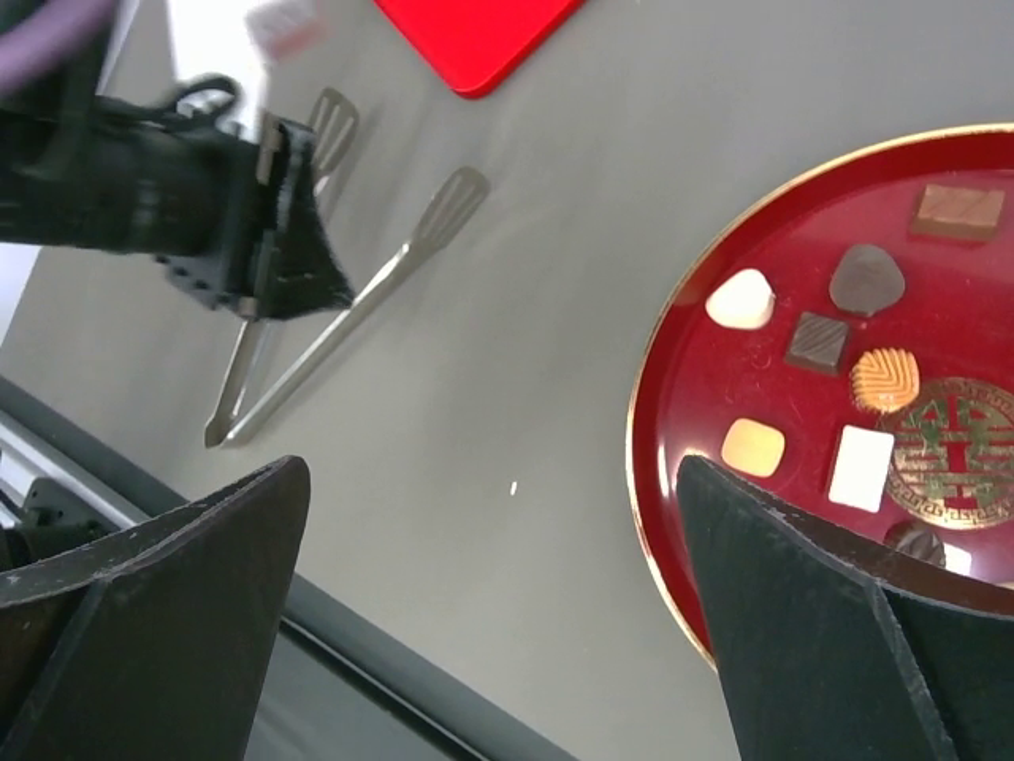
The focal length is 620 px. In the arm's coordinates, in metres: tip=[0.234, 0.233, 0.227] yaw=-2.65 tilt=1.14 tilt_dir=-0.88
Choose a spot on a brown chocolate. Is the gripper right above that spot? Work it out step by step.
Brown chocolate: pixel (818, 340)
Spot straight below the gripper: (636, 501)
Gap right in the image ≈ 0.094 m
Gap up in the image ≈ 0.078 m
Image right, in the arm's axes = (cos(yaw), sin(yaw)) = (cos(-2.65), sin(-2.65)) = (-0.882, -0.472)
Image up, in the arm's axes = (-sin(yaw), cos(yaw)) = (0.472, -0.882)
Move = gap right × image right + gap up × image up = 0.094 × (-0.882, -0.472) + 0.078 × (0.472, -0.882) = (-0.046, -0.113) m
New position = tip + move = (0.234, 0.233) + (-0.046, -0.113) = (0.188, 0.120) m
Length of the move = √((-0.046)² + (-0.113)²) = 0.122 m
Lined up (within 0.02 m)? 0.122 ≥ 0.02, so no
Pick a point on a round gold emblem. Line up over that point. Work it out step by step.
Round gold emblem: pixel (953, 460)
Spot straight below the gripper: (636, 501)
Gap right in the image ≈ 0.147 m
Gap up in the image ≈ 0.018 m
Image right, in the arm's axes = (cos(yaw), sin(yaw)) = (cos(-2.65), sin(-2.65)) = (-0.882, -0.472)
Image up, in the arm's axes = (-sin(yaw), cos(yaw)) = (0.472, -0.882)
Move = gap right × image right + gap up × image up = 0.147 × (-0.882, -0.472) + 0.018 × (0.472, -0.882) = (-0.121, -0.085) m
New position = tip + move = (0.234, 0.233) + (-0.121, -0.085) = (0.113, 0.148) m
Length of the move = √((-0.121)² + (-0.085)²) = 0.148 m
Lined up before moving (within 0.02 m)? 0.148 ≥ 0.02, so no
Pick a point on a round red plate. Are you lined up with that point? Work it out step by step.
Round red plate: pixel (709, 376)
Spot straight below the gripper: (636, 501)
Gap right in the image ≈ 0.039 m
Gap up in the image ≈ 0.067 m
Image right, in the arm's axes = (cos(yaw), sin(yaw)) = (cos(-2.65), sin(-2.65)) = (-0.882, -0.472)
Image up, in the arm's axes = (-sin(yaw), cos(yaw)) = (0.472, -0.882)
Move = gap right × image right + gap up × image up = 0.039 × (-0.882, -0.472) + 0.067 × (0.472, -0.882) = (-0.003, -0.078) m
New position = tip + move = (0.234, 0.233) + (-0.003, -0.078) = (0.231, 0.155) m
Length of the move = √((-0.003)² + (-0.078)²) = 0.078 m
Lined up (within 0.02 m)? 0.078 ≥ 0.02, so no
